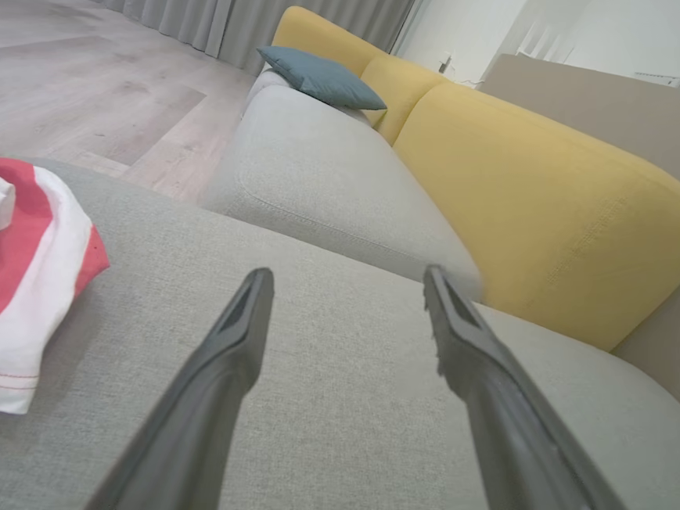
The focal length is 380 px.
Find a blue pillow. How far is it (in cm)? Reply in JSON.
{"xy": [316, 74], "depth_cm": 163.1}
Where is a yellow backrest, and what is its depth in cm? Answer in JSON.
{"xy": [581, 225], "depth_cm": 69.5}
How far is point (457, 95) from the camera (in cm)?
137.7
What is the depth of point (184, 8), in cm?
315.0
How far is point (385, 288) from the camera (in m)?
0.47
